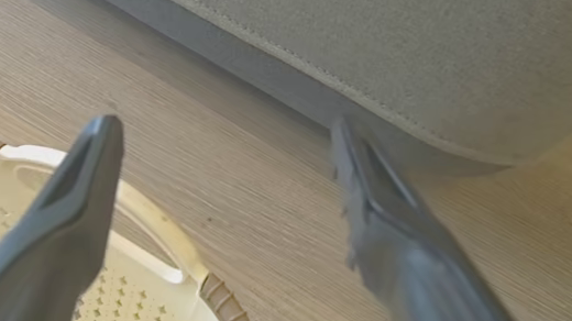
The point at <15, 37> is at a depth of 47.2 cm.
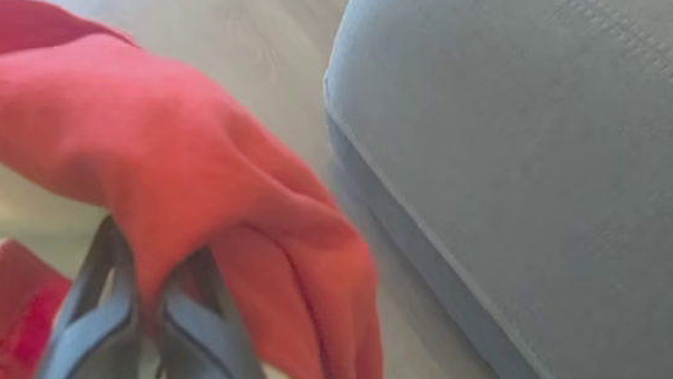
The point at <590, 60> is at a depth of 44.3 cm.
